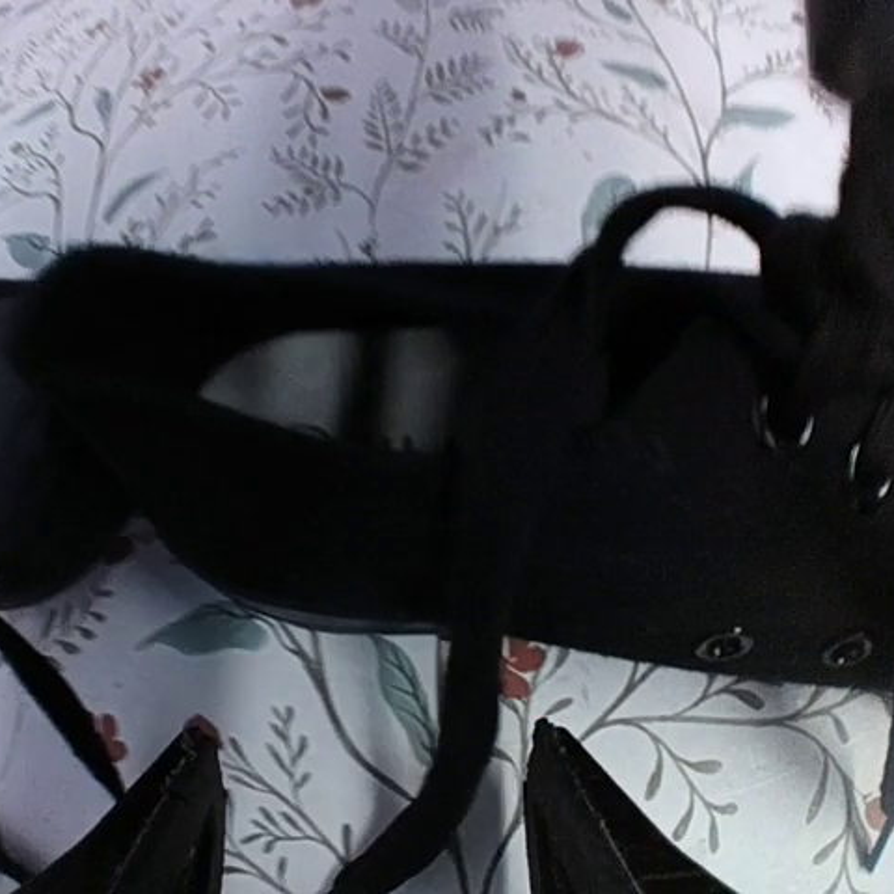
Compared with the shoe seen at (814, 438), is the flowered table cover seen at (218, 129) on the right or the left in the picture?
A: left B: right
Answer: A
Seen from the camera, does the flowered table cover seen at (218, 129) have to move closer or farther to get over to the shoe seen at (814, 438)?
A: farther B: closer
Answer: B
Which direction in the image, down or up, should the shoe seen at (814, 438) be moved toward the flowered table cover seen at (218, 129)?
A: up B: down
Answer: A
